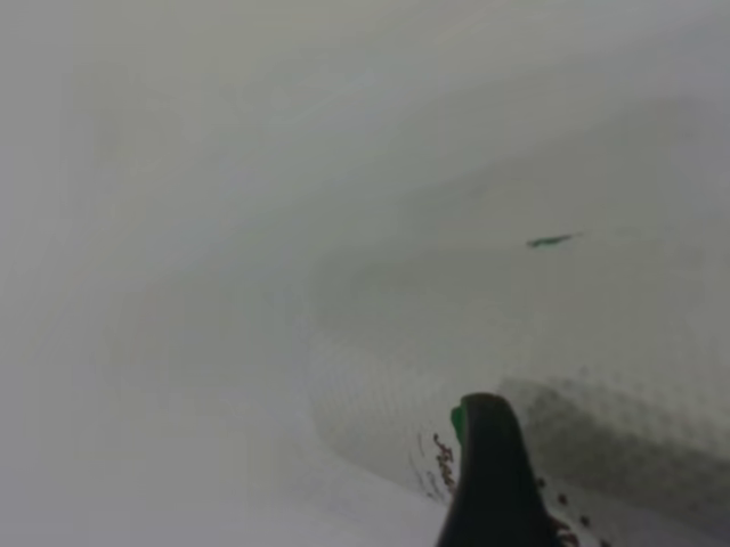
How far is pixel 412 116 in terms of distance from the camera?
234mm

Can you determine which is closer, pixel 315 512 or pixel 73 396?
pixel 315 512

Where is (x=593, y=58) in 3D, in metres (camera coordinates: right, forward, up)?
(0.063, 0.200, 0.064)

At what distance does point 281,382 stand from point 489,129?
0.401 ft

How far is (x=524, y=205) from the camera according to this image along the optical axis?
21.2 cm

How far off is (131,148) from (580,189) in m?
0.21

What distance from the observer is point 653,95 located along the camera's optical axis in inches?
7.53

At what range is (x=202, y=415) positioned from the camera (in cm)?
29.2

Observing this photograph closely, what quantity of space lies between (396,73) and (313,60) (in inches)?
1.50

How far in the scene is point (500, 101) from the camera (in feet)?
0.71

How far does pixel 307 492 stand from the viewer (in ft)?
0.85

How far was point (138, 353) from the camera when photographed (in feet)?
1.04

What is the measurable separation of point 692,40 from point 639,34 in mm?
14

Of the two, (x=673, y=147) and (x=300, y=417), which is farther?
(x=300, y=417)

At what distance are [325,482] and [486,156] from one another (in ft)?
0.42

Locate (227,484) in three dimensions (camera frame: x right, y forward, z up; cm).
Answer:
(-5.9, 28.4, -8.2)

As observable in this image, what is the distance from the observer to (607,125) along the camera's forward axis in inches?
7.80

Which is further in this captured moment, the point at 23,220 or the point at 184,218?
the point at 23,220

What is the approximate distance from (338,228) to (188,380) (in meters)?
0.10

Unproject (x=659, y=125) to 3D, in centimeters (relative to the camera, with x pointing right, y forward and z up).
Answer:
(7.7, 19.0, 4.2)

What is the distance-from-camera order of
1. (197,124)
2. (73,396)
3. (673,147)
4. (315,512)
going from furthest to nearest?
(73,396) → (197,124) → (315,512) → (673,147)

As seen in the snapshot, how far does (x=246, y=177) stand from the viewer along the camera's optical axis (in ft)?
0.91

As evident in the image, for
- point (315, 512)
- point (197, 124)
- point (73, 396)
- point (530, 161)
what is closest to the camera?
point (530, 161)
